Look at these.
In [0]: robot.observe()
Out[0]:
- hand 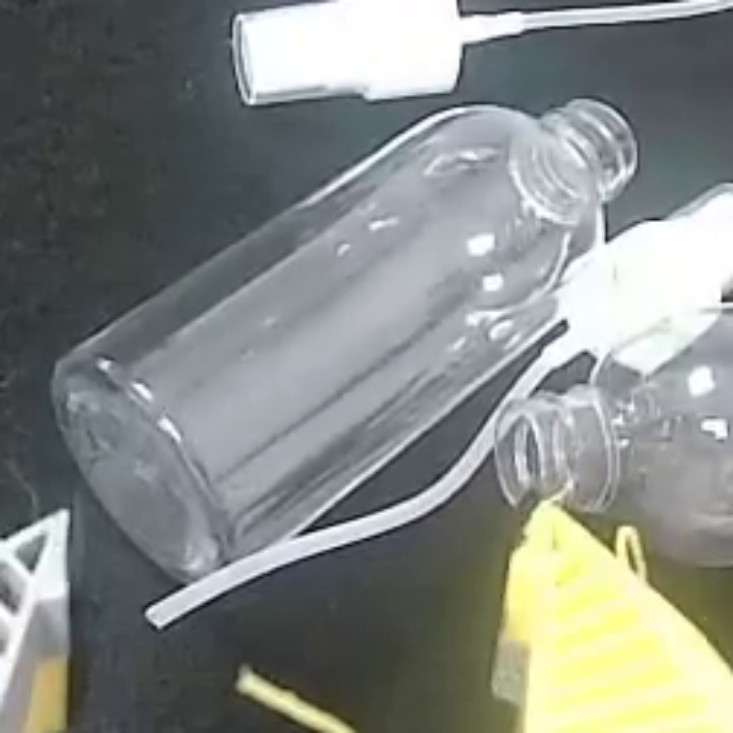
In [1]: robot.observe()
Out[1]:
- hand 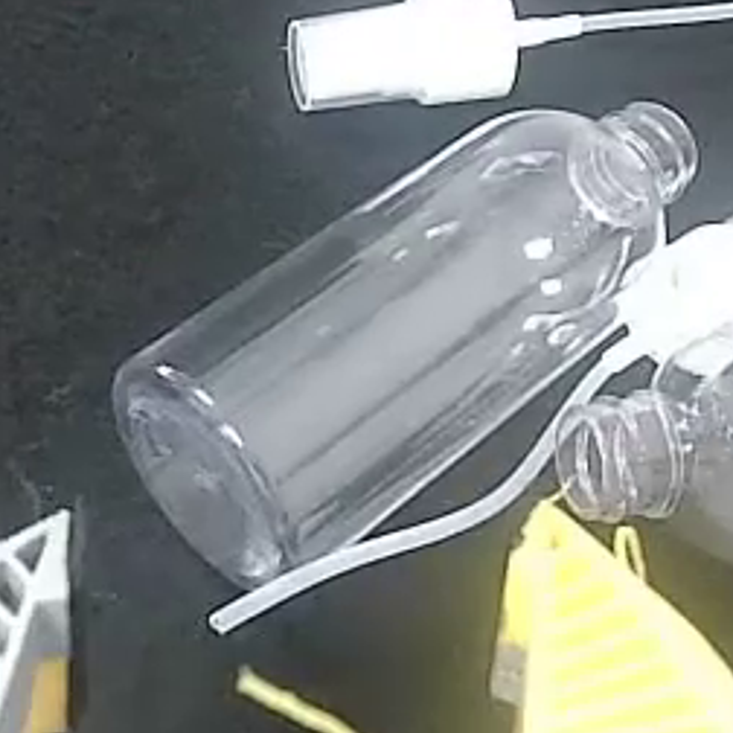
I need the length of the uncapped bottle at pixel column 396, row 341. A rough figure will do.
0.11 m

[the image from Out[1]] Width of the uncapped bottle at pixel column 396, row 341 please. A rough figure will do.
0.04 m

